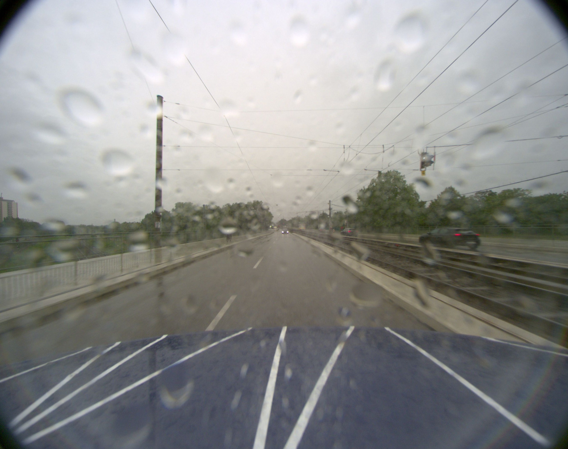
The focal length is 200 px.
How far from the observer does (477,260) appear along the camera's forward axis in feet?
27.4

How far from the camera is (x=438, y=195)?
52209mm

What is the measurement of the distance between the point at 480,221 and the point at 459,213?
4.07 meters

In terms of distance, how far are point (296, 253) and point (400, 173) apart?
42788mm

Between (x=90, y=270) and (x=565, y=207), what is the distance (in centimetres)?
9201

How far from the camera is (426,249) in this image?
12687 mm

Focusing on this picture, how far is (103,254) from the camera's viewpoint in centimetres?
1002

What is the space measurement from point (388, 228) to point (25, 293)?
149ft

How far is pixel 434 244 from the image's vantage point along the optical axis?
14649 millimetres

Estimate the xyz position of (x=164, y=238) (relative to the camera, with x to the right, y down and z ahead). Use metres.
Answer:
(-9.12, 0.91, 15.01)

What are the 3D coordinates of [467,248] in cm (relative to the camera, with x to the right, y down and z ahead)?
(1094, 128, 1197)

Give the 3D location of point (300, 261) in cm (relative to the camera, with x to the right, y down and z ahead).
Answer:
(70, 164, 932)

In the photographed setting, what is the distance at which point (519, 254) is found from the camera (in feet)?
36.3

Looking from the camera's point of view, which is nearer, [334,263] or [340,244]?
[334,263]

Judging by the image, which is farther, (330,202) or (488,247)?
(330,202)

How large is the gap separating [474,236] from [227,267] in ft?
46.6

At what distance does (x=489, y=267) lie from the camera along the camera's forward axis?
7.55 meters

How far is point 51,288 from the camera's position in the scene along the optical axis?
523cm

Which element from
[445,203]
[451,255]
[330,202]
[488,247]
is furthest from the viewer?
[330,202]

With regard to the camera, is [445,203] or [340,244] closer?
[340,244]

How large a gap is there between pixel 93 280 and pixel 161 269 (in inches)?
73.5

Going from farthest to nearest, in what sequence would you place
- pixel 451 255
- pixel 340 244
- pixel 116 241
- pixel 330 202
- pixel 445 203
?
pixel 330 202
pixel 445 203
pixel 340 244
pixel 116 241
pixel 451 255

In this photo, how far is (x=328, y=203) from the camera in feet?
178
